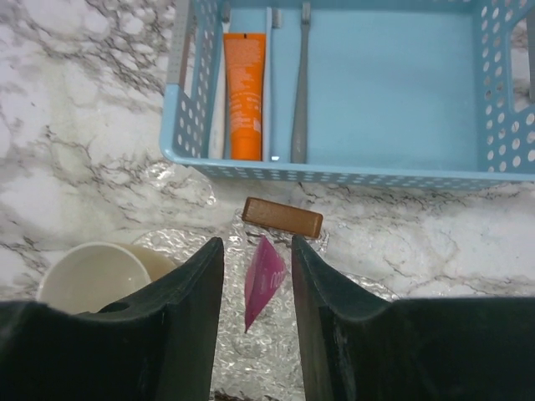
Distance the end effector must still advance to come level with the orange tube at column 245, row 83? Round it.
About 21 centimetres.
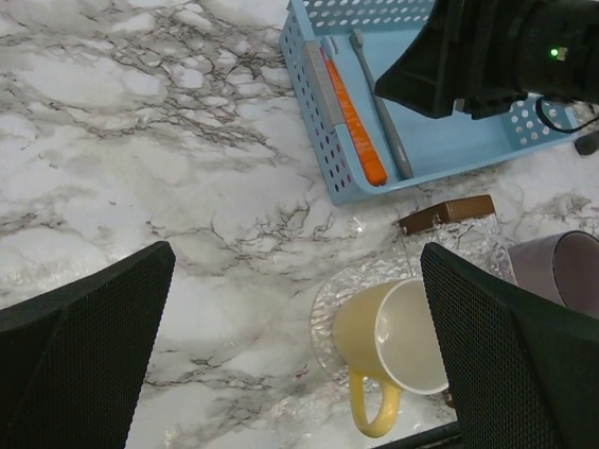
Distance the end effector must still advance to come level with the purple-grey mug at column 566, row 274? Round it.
About 14 centimetres.
